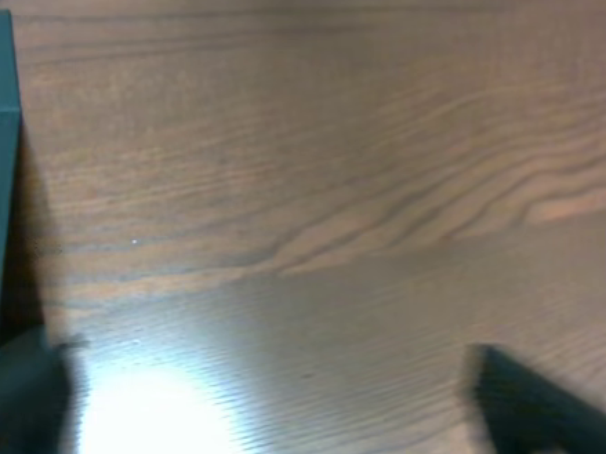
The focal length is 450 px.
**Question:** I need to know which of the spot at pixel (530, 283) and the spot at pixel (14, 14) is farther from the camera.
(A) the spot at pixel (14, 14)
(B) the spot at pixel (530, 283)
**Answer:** (B)

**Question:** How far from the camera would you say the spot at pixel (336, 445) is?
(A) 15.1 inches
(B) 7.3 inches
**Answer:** (A)

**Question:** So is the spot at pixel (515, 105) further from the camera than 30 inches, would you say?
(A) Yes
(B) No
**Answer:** (B)

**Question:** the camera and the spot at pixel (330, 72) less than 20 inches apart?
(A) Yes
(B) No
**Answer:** (A)

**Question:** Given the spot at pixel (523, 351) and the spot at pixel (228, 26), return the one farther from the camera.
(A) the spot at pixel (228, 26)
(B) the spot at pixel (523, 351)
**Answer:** (B)

